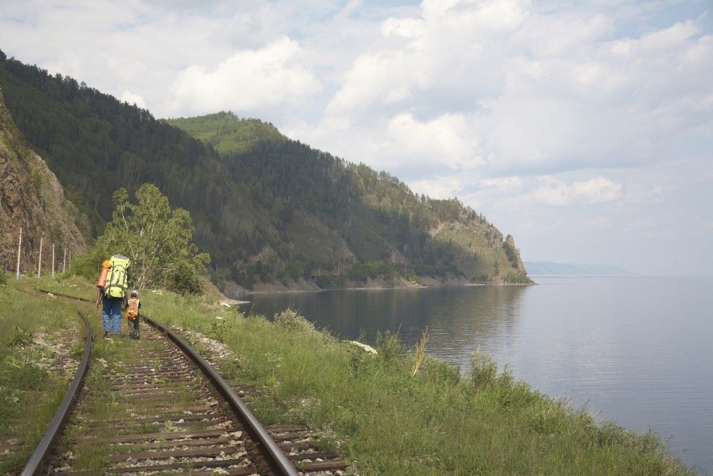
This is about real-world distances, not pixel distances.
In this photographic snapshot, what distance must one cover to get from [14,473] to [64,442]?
875 millimetres

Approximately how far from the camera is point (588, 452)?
10.1m

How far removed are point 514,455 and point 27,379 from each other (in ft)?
27.7

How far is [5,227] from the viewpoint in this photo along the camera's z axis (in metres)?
76.4

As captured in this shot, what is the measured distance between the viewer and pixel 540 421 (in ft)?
42.7

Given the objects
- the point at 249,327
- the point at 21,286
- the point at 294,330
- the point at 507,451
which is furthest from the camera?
the point at 21,286

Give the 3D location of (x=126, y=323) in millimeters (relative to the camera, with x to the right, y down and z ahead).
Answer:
(-8542, 3179, 21844)

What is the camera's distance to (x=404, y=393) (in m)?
11.5

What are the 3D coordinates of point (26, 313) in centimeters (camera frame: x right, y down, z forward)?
(-1154, 263, 2056)

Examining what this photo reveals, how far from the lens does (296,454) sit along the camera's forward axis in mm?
6816

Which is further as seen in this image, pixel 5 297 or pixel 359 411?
pixel 5 297

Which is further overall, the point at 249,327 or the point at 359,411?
the point at 249,327

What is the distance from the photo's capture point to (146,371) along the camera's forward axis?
12211 mm

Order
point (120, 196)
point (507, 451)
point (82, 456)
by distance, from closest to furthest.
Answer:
point (82, 456) < point (507, 451) < point (120, 196)

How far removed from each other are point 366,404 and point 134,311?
10.2 metres

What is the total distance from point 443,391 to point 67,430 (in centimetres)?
795

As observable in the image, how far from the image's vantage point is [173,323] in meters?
22.9

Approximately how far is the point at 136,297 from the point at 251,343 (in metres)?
4.45

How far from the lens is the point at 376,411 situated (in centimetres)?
888

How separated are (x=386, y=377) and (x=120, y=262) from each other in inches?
348

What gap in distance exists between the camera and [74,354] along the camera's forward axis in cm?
1385

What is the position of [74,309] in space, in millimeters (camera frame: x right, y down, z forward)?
(-12197, 3076, 25484)

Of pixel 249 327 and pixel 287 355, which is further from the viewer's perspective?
pixel 249 327
